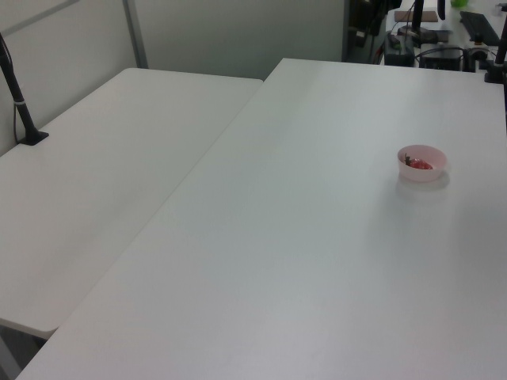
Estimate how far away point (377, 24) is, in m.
1.12
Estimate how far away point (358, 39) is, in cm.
105.6
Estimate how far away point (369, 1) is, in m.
1.00
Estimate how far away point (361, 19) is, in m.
1.04
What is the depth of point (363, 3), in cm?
100.0
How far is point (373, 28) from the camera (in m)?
1.13
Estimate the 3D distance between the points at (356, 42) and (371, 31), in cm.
10.0
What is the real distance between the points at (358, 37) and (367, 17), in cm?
5.6
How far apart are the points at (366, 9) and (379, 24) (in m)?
0.13
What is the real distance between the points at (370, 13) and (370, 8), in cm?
0.9
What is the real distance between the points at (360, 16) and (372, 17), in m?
0.04
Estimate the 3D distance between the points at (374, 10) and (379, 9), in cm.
1.1
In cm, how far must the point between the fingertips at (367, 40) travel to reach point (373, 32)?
4.4
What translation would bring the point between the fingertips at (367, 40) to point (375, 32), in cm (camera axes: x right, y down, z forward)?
2.6, -2.8, 2.4
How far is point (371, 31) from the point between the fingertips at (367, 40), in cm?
4.5
